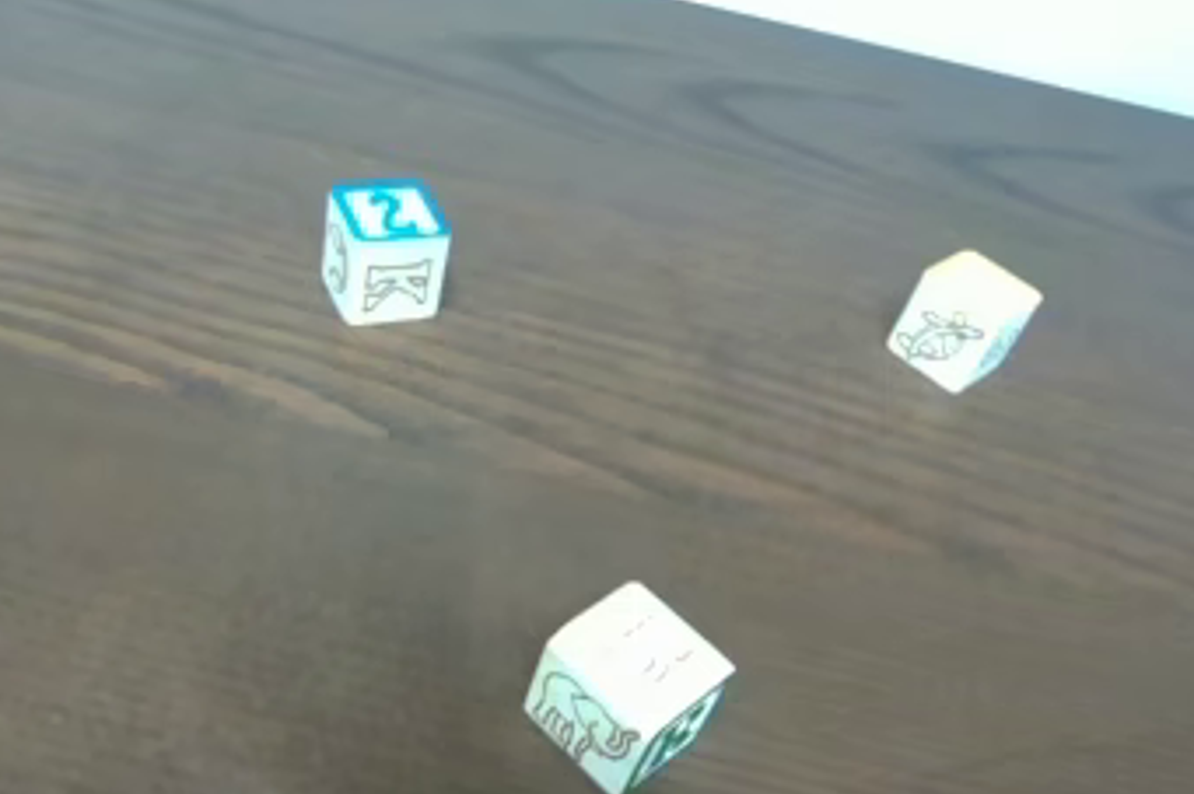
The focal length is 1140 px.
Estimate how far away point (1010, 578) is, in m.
0.318
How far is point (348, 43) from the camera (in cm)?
46.1
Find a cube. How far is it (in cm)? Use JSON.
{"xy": [628, 683], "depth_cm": 23.5}
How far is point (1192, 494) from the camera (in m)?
0.355
